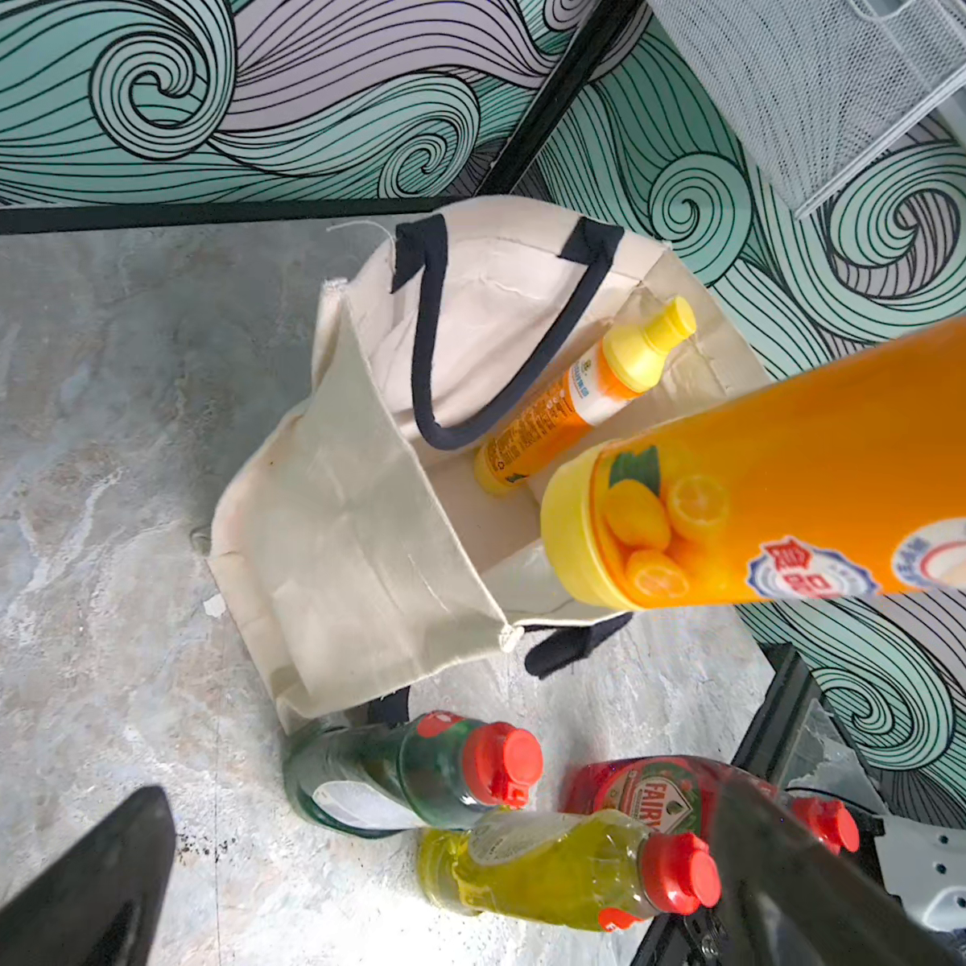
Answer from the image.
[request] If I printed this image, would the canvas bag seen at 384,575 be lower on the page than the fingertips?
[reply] No.
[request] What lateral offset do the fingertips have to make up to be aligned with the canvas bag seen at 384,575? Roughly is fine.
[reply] Taken left-right from the claw, the canvas bag seen at 384,575 is located 1 inch to the left.
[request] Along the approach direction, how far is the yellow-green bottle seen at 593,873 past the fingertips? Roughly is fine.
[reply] The axial distance from the jaws to the yellow-green bottle seen at 593,873 is 4 inches.
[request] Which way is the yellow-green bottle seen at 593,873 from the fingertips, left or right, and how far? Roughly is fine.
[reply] Seen from the wrist camera, the yellow-green bottle seen at 593,873 is offset from the fingertips by 3 inches to the right.
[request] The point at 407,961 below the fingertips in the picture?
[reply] Yes.
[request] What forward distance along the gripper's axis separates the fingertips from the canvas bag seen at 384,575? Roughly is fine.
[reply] For the fingertips to be even with the canvas bag seen at 384,575, the arm must advance 5 inches.
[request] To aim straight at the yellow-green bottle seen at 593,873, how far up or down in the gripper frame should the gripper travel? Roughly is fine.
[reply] The TCP, moving up or down in the tool frame to center on the yellow-green bottle seen at 593,873, needs to go 8 inches down.
